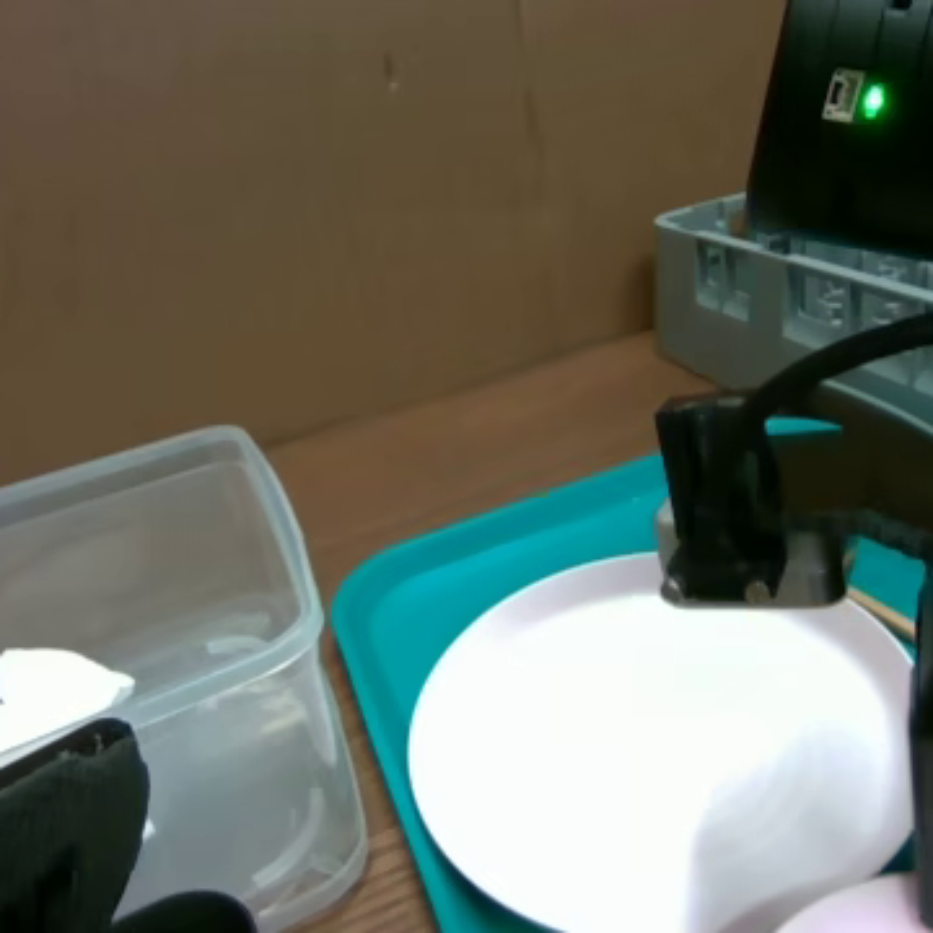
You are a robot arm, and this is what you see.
Query: What would it take, sideways and vertically, for the arm to point at the plate at 662,786 in m?
Result: 0.039 right, then 0.158 down
Query: Along the gripper's pointing direction, would the plate at 662,786 lie beyond a 0.1 m advance? Yes or no?
Result: yes
